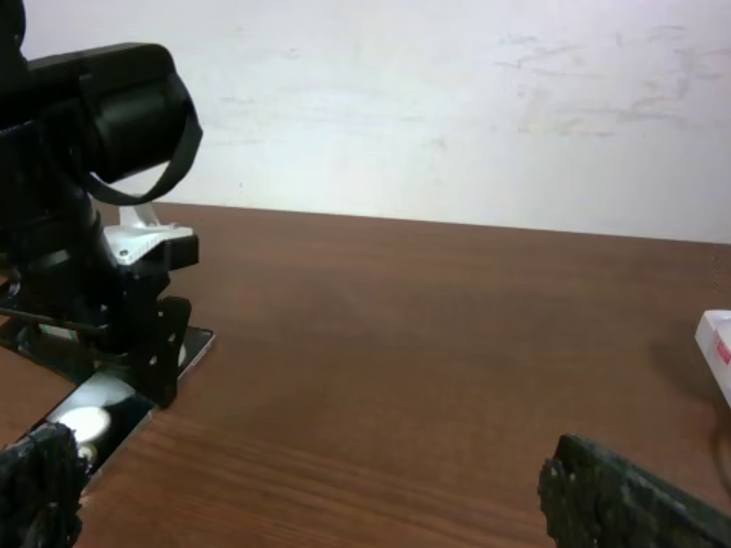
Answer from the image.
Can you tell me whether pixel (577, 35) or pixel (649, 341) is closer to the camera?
pixel (649, 341)

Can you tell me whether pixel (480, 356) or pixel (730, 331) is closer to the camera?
pixel (730, 331)

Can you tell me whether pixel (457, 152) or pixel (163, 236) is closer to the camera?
pixel (163, 236)

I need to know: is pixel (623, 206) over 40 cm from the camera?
yes

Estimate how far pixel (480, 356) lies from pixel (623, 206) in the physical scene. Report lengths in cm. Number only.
29.9

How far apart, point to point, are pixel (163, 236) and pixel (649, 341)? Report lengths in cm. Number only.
38.5

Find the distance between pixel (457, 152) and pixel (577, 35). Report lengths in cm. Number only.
16.2

